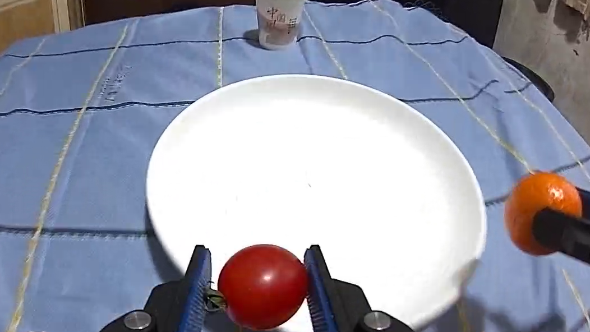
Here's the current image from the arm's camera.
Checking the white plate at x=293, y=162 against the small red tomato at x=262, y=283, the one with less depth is the small red tomato.
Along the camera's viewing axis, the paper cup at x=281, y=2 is 39.9cm out.
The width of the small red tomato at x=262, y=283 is 2.7cm.
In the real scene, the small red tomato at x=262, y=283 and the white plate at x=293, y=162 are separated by 19.5cm, point to point.
